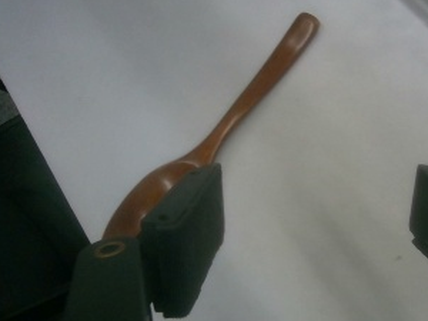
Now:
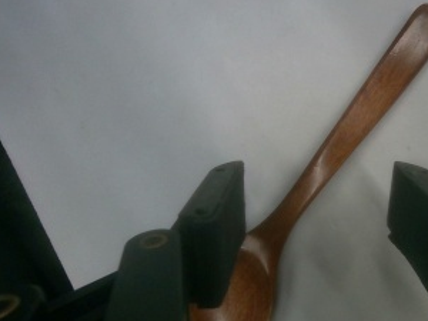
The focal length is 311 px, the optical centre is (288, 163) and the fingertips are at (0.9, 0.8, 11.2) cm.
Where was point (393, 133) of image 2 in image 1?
[286, 91]
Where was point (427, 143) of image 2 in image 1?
[309, 95]
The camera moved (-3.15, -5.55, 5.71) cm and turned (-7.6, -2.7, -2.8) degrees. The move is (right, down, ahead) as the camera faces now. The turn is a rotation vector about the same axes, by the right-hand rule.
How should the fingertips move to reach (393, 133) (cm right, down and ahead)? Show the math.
In image 1: (286, 91)
Lens distortion: small
Corrected for the turn = (286, 91) rotated by (7.6, 2.7, 2.8) degrees = (306, 46)
Shift in x = 306 - 393 = -87 px
Pixels from centre = 306 - 288 = 18 px
Depth = (focal length * move right - pixels from centre * move ahead) / shift = (311 * (-3.15) - 18 * 5.71) / (-87) = (-979.65 - 102.78) / (-87) = -1082.43 / (-87) = 12.4 cm
Right of the camera = (x - centre x) * depth / focal length = (393 - 288) * 12.4 / 311 = 4.2 cm
Down from the camera = (y - centre y) * depth / focal length = (133 - 163) * 12.4 / 311 = -1.2 cm
From the fingertips = (right, down, depth) - fingertips = (4.2, -1.2, 12.4) - (0.9, 0.8, 11.2) = (3.3, -2.0, 1.2) cm
Between the fingers? no
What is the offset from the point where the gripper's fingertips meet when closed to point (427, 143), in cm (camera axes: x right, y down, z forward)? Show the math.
In image 1: (309, 95)
Lens distortion: small
Corrected for the turn = (309, 95) rotated by (7.6, 2.7, 2.8) degrees = (329, 51)
Shift in x = 329 - 427 = -98 px
Pixels from centre = 329 - 288 = 41 px
Depth = (focal length * move right - pixels from centre * move ahead) / shift = (311 * (-3.15) - 41 * 5.71) / (-98) = (-979.65 - 234.11) / (-98) = -1213.76 / (-98) = 12.4 cm
Right of the camera = (x - centre x) * depth / focal length = (427 - 288) * 12.4 / 311 = 5.5 cm
Down from the camera = (y - centre y) * depth / focal length = (143 - 163) * 12.4 / 311 = -0.8 cm
From the fingertips = (right, down, depth) - fingertips = (5.5, -0.8, 12.4) - (0.9, 0.8, 11.2) = (4.6, -1.6, 1.2) cm
Between the fingers? maybe
